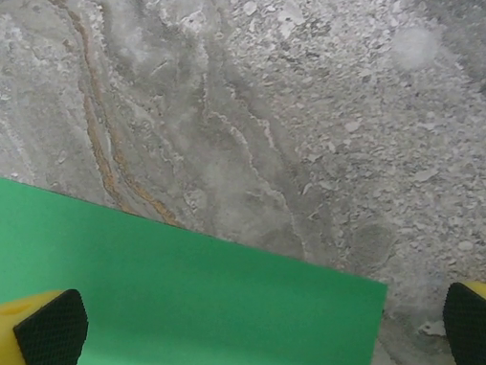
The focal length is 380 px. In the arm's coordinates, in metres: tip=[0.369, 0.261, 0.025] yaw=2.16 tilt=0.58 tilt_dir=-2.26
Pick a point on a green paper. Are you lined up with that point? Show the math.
Green paper: pixel (195, 312)
Spot straight below the gripper: (270, 296)
Error right in the picture ≈ -0.021 m
Error up in the picture ≈ -0.005 m
Picture right, in the arm's axes = (cos(yaw), sin(yaw)) = (cos(2.16), sin(2.16)) = (-0.556, 0.831)
Picture up, in the arm's axes = (-sin(yaw), cos(yaw)) = (-0.831, -0.556)
Move = error right · picture right + error up · picture up = -0.021 · (-0.556, 0.831) + (-0.005) · (-0.831, -0.556) = (0.016, -0.015) m
Goal = tip + move = (0.369, 0.261) + (0.016, -0.015) = (0.385, 0.246) m
Distance to move = √(0.016² + (-0.015)²) = 0.022 m
Lined up (within 0.02 m)? 0.022 ≥ 0.02, so no
